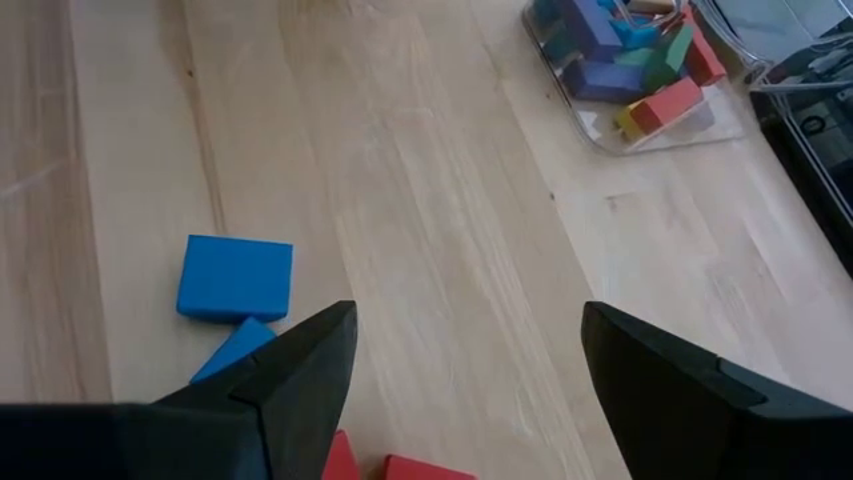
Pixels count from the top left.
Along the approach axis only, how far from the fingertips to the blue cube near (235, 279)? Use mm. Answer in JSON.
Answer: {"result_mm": 50}
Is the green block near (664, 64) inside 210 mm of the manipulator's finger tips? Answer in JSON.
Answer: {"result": false}
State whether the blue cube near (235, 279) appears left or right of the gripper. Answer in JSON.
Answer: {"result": "left"}
